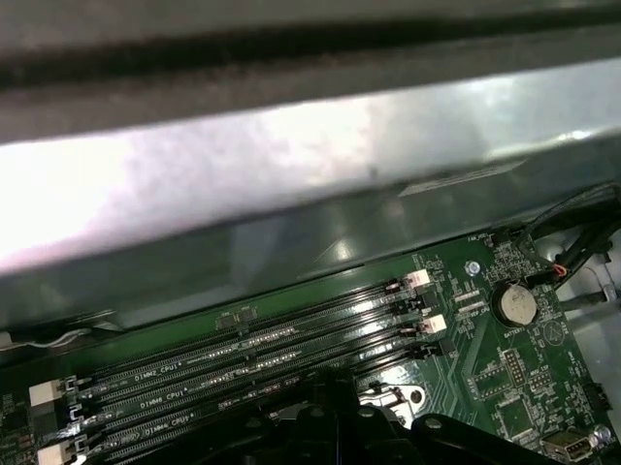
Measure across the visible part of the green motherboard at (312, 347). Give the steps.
Real size ≈ 23.6 cm
Opposite edges: (79, 348), (578, 347)
Size in the image = sqrt((578 - 79)^2 + (348 - 347)^2) = 499 px
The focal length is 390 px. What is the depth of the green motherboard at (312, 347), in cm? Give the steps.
Distance from the camera = focal length * real size / size in the image = 390 * 23.6 / 499 = 18.4 cm
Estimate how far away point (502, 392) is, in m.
0.183
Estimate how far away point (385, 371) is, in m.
0.172
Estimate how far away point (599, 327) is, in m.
0.221
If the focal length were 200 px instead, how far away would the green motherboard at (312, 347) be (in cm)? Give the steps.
Distance from the camera = focal length * real size / size in the image = 200 * 23.6 / 499 = 9.5 cm
